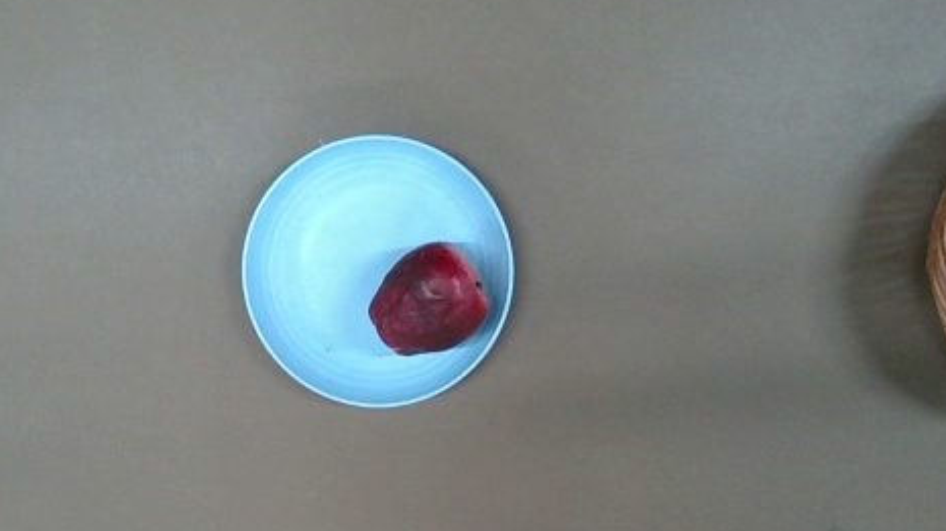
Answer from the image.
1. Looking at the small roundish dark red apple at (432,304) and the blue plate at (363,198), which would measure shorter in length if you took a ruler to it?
The small roundish dark red apple.
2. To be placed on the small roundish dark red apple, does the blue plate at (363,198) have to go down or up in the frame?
Down.
